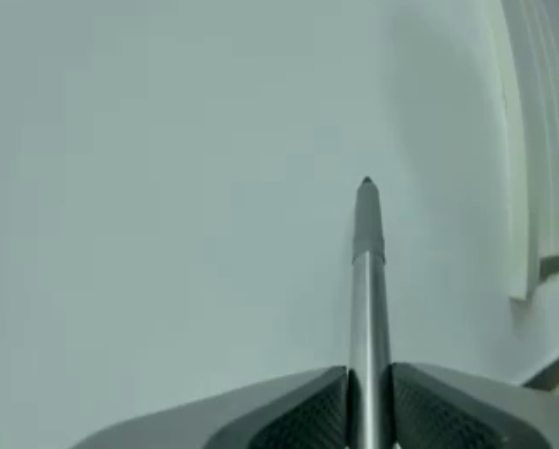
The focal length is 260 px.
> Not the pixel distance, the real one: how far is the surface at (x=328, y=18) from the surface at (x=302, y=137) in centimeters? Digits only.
16.0
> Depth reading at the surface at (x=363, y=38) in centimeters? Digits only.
27.1
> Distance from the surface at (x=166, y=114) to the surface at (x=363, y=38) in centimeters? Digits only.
23.6
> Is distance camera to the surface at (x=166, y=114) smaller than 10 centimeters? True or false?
false
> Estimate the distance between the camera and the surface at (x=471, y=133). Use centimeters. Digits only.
29.7
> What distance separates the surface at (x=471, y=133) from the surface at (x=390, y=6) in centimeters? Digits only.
21.9
